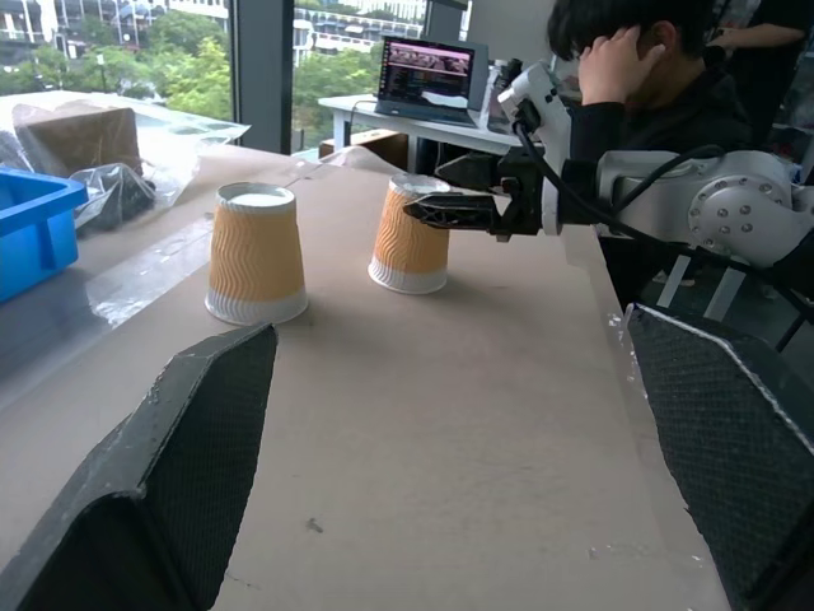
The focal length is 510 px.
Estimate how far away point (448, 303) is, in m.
0.423
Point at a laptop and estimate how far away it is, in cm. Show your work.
Pixel: (425, 79)
Edges: (380, 75), (469, 86)
Apparent size = sqrt((469 - 380)**2 + (86 - 75)**2) = 90 px
Physical size ~ 25.3 cm
Depth = focal length * physical size / apparent size = 510 * 25.3 / 90 = 143.4 cm
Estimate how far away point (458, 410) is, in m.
0.305
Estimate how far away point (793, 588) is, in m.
0.061
